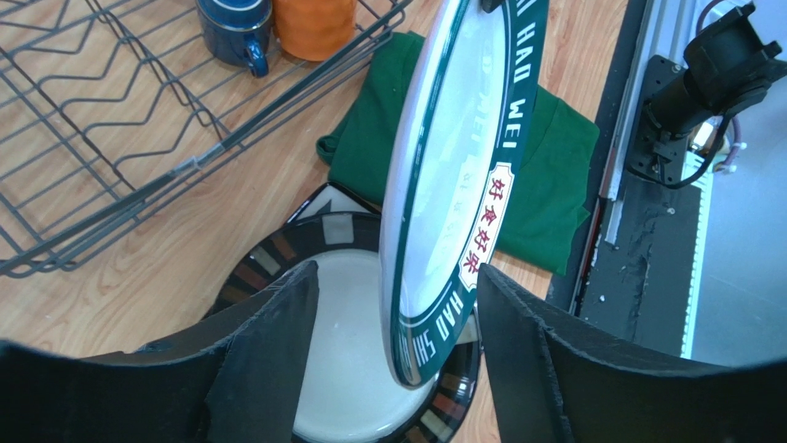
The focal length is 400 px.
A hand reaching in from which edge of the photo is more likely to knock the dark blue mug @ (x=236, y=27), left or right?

left

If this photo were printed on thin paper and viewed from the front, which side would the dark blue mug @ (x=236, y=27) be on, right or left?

left

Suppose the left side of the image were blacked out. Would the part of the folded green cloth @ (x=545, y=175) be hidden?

no

